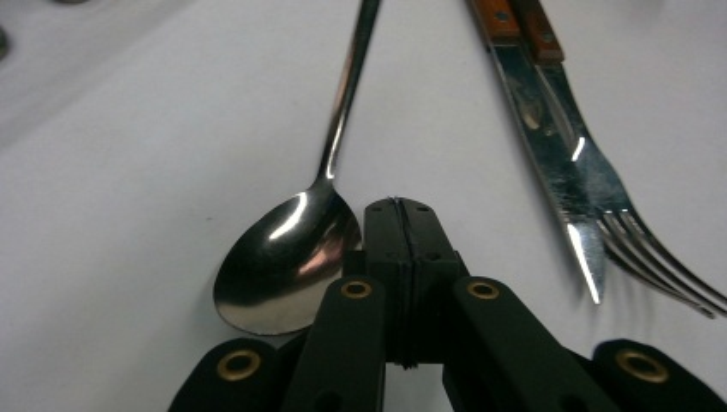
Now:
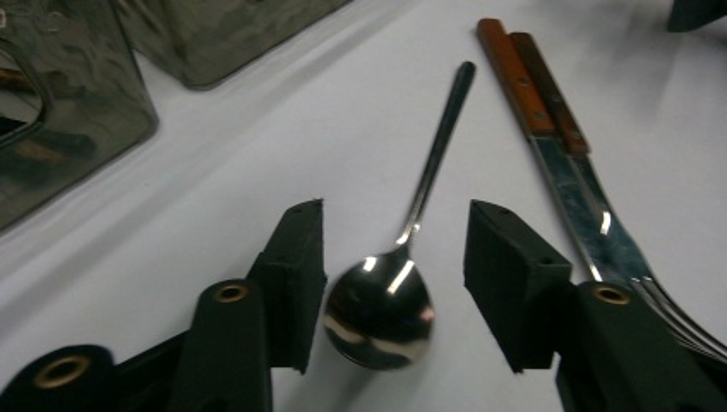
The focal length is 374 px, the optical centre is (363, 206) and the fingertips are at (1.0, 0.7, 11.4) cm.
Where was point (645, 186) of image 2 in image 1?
[634, 100]
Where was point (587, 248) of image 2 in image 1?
[548, 175]
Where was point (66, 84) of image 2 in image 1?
out of view
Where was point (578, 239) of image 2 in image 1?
[538, 166]
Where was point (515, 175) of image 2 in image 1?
[469, 94]
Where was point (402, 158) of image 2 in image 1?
[323, 77]
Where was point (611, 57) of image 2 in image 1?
out of view
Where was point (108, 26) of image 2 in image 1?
out of view
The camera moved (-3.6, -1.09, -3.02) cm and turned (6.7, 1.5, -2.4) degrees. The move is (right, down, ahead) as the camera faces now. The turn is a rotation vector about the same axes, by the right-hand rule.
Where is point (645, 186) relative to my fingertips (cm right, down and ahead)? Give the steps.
In image 1: (634, 100)
Lens distortion: small
Corrected for the turn = (634, 100) rotated by (-6.7, -1.5, 2.4) degrees = (616, 158)
Disparity in x = 616 − 645 = -29 px
Pixels from centre = 616 − 363 = 253 px
Depth = (focal length × move right − pixels from centre × move ahead) / disparity = (374 × (-3.6) − 253 × (-3.02)) / (-29) = (-1346.4 − (-764.06)) / (-29) = -582.34 / (-29) = 20.1 cm
Right of the camera ≈ 15.3 cm
Down from the camera ≈ -1.1 cm
Offset = (right, down, depth) − fingertips = (15.3, -1.1, 20.1) − (1.0, 0.7, 11.4) = (14.3, -1.8, 8.7) cm
Would closing now pinch that exact spot? no
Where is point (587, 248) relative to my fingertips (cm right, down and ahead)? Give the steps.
In image 1: (548, 175)
Lens distortion: small
Corrected for the turn = (548, 175) rotated by (-6.7, -1.5, 2.4) degrees = (536, 226)
Disparity in x = 536 − 587 = -51 px
Pixels from centre = 536 − 363 = 173 px
Depth = (focal length × move right − pixels from centre × move ahead) / disparity = (374 × (-3.6) − 173 × (-3.02)) / (-51) = (-1346.4 − (-522.46)) / (-51) = -823.94 / (-51) = 16.2 cm
Right of the camera = (x − centre x) × depth / focal length = (587 − 363) × 16.2 / 374 = 9.7 cm
Down from the camera = (y − centre y) × depth / focal length = (248 − 206) × 16.2 / 374 = 1.8 cm
Offset = (right, down, depth) − fingertips = (9.7, 1.8, 16.2) − (1.0, 0.7, 11.4) = (8.7, 1.1, 4.8) cm
Would closing now pinch that exact spot? no
